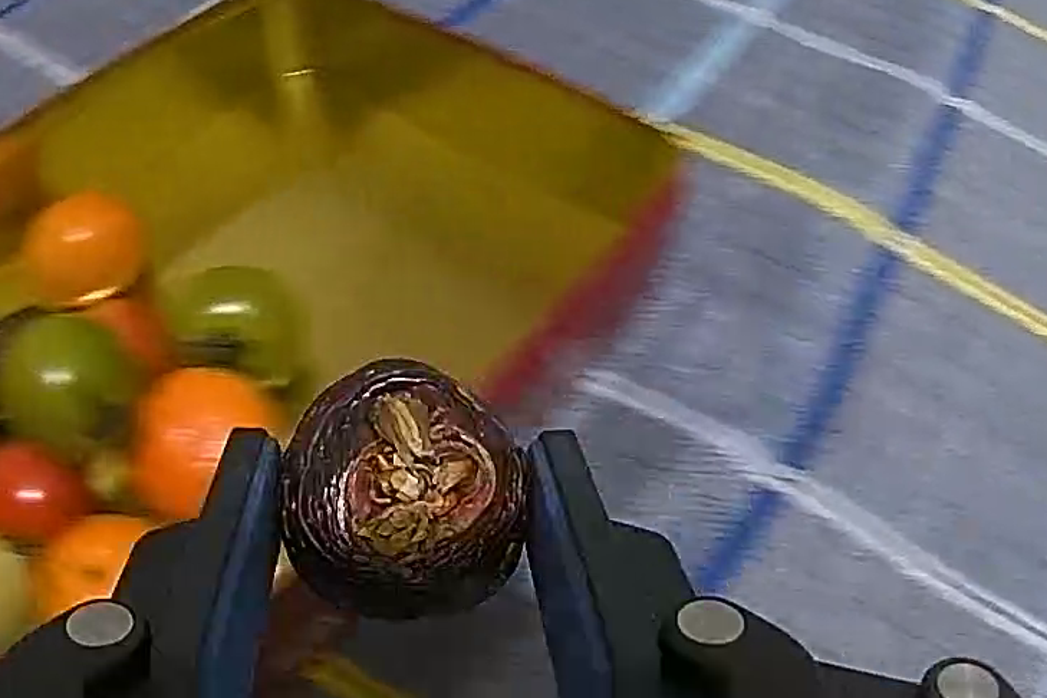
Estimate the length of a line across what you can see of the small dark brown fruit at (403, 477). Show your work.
True size ≈ 3.5 cm
Edge pixels: (403, 359), (403, 618)
Size in pixels = 618 - 359 = 259 px
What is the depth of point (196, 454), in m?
0.200
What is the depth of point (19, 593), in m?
0.205
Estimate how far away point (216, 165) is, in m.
0.318
